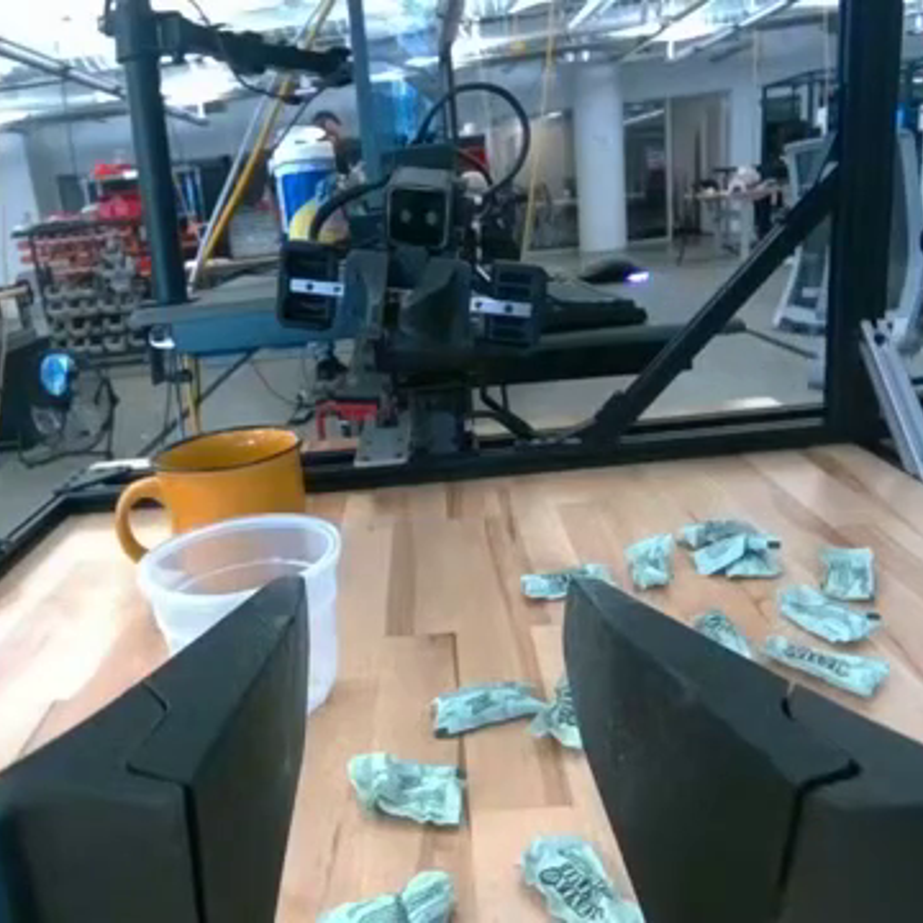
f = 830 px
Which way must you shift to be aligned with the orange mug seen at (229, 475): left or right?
left

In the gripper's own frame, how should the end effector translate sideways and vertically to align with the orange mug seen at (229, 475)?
left by 8.4 centimetres, down by 10.1 centimetres

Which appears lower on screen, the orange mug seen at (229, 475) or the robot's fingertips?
the robot's fingertips

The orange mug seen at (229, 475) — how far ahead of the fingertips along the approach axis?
32.5 centimetres

